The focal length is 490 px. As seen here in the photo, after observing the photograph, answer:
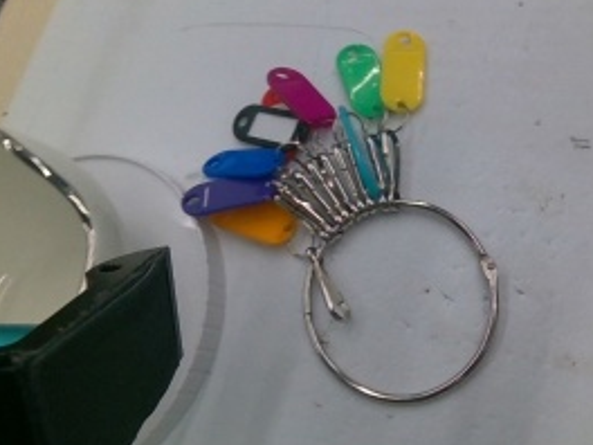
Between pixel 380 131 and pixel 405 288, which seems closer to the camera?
pixel 405 288

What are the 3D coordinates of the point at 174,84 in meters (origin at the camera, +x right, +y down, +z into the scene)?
(-0.070, -0.081, 0.301)

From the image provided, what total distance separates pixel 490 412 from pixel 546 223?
0.272ft

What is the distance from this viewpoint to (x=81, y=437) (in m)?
0.065

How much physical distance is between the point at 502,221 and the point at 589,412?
84 millimetres

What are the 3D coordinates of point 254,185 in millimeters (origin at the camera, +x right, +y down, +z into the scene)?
(-19, -18, 241)

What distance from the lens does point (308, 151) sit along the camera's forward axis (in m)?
0.244

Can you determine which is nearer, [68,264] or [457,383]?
[457,383]

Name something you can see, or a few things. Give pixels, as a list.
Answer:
- large metal key ring (403, 302)

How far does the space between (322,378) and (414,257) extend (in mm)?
67

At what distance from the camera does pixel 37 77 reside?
1.126 feet

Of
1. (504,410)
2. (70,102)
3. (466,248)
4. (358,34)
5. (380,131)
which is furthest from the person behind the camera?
(70,102)

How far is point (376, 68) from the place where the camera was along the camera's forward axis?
0.819 feet

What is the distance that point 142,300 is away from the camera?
0.262 ft

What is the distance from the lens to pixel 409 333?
0.669ft

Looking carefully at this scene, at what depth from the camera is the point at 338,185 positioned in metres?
0.232

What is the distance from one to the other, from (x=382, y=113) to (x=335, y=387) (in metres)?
0.133

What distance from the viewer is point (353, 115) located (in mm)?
247
